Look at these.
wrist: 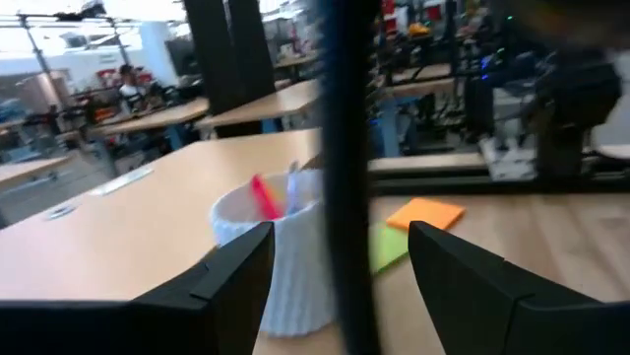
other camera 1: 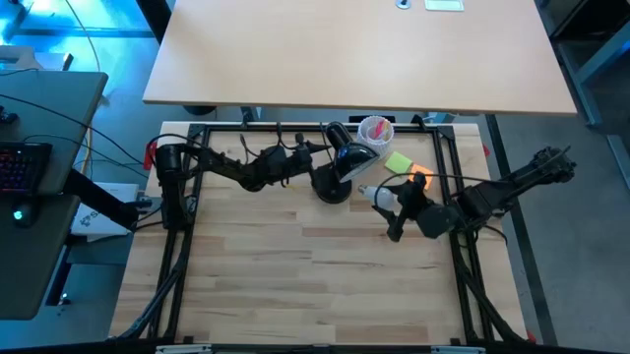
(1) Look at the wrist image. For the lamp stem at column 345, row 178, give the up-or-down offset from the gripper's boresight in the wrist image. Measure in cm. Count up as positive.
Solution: +2.2
